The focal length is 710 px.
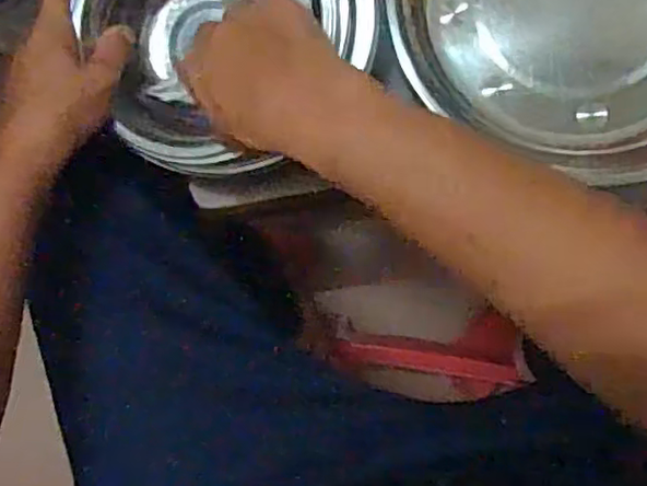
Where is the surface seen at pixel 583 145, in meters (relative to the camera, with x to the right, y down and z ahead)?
(0.183, -0.071, 0.509)

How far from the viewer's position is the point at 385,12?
48.2 cm

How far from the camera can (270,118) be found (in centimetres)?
34.8

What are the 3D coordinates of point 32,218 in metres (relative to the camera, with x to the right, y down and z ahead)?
(-0.163, -0.014, 0.388)

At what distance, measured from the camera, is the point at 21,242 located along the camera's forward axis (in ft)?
1.254

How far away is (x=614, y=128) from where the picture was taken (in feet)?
1.657

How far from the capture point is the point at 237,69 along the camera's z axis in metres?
0.361

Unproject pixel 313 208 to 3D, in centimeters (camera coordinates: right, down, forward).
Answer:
(-0.8, -2.4, 46.2)

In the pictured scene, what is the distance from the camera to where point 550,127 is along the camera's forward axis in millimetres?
512

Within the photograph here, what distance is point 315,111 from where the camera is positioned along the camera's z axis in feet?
1.101

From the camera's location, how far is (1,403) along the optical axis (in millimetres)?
360

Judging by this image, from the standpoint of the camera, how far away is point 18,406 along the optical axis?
607 millimetres
